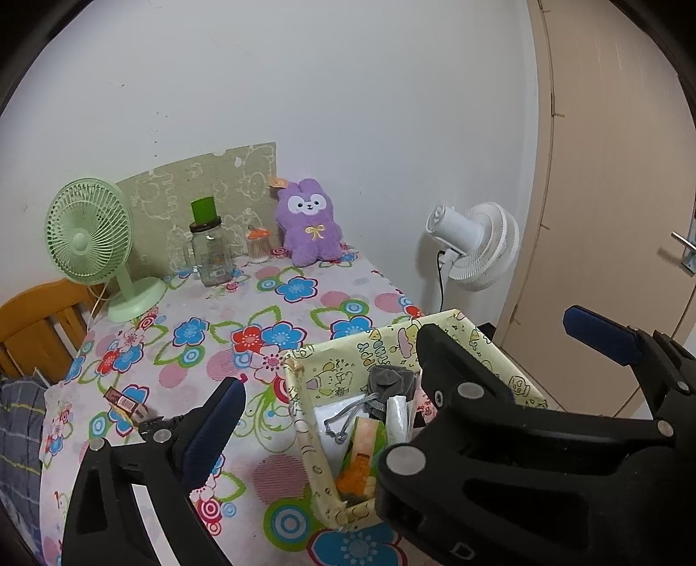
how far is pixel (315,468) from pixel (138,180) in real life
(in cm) 70.0 centimetres
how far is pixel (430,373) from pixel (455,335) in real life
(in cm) 21.8 centimetres
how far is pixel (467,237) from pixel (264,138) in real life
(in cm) 60.3 centimetres
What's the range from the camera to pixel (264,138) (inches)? 20.9 inches
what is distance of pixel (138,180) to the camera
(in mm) 442 millimetres
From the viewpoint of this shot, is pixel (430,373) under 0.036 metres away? no
